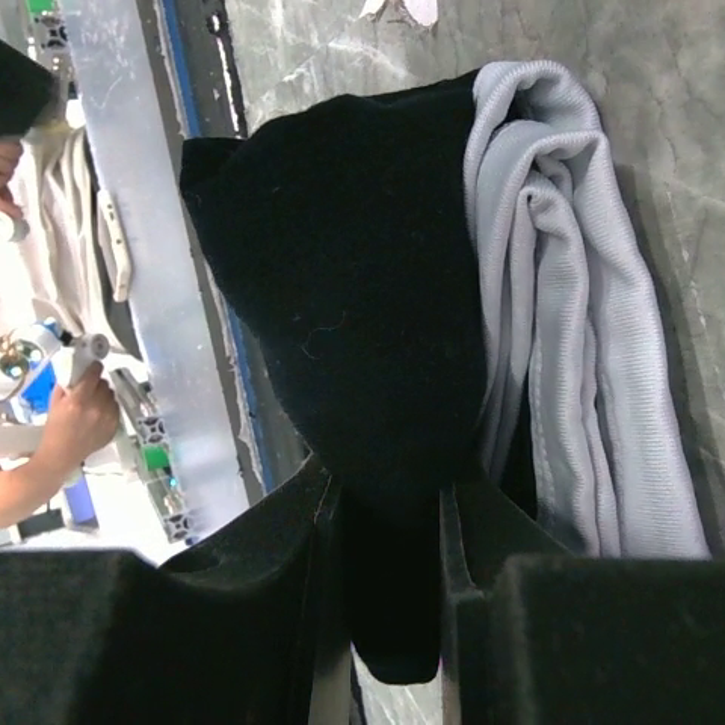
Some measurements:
From this vantage point, how far off is the black fabric at (325,203) in millimetres? Roughly is fine. About 100 millimeters.
To grab the black fabric at (325,203), do I steer left or right? Left.
